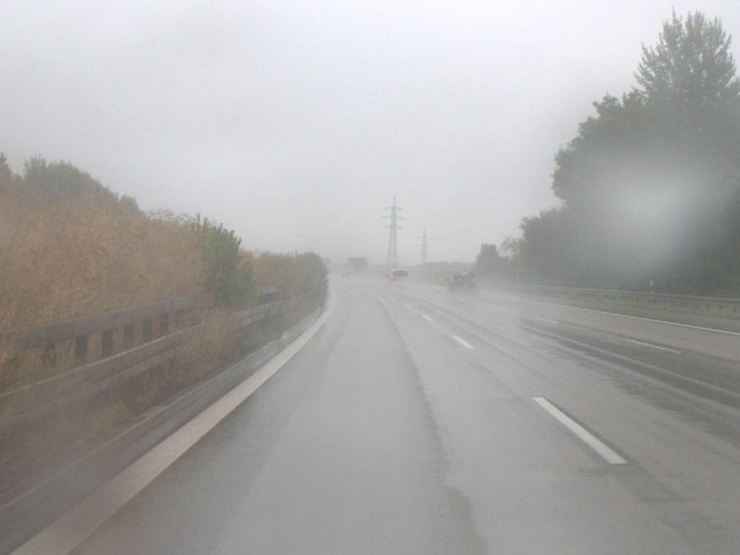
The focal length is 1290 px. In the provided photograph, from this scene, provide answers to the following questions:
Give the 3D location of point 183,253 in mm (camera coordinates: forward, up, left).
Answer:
(21068, 367, 2998)

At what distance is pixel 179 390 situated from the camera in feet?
50.9

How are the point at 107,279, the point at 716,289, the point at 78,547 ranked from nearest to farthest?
the point at 78,547 → the point at 107,279 → the point at 716,289

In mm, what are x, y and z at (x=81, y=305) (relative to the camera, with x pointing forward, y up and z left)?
(13013, -271, 2869)

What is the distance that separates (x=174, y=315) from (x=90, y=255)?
718 centimetres

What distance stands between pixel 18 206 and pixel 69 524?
6.69 meters

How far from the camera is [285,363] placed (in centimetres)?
2294

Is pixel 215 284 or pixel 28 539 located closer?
pixel 28 539

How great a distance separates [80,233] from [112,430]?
3357mm

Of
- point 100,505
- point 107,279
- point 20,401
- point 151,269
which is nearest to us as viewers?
point 20,401

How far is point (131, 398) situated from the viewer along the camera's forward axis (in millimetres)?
13827

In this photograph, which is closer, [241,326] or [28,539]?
[28,539]

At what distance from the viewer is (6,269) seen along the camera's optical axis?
1193cm

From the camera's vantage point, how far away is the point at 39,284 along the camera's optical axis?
12.3m

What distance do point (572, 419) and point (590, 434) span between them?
1.44 m

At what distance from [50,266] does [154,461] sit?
2.80 meters

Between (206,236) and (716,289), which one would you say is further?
(716,289)

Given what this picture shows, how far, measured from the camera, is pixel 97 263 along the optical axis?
1378cm

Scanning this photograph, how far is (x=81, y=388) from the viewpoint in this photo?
973 centimetres

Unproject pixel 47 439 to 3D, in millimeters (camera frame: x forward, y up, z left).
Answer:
(9375, -1105, 2308)

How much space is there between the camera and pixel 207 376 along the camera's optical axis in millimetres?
17596

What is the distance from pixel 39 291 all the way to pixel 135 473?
120 inches

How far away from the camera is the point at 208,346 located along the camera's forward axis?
53.0 feet
